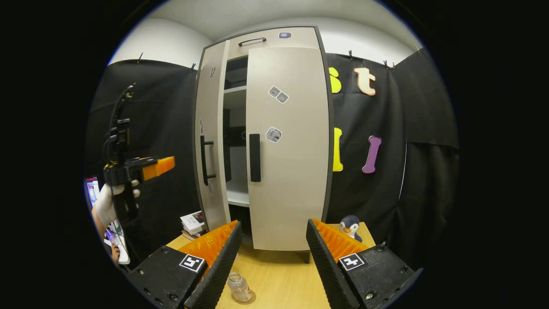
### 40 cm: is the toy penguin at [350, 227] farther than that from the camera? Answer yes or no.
yes

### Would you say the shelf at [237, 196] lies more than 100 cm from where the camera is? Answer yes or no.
no

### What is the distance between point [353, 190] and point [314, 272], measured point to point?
72.9 cm

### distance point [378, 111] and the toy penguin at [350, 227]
90.8 cm

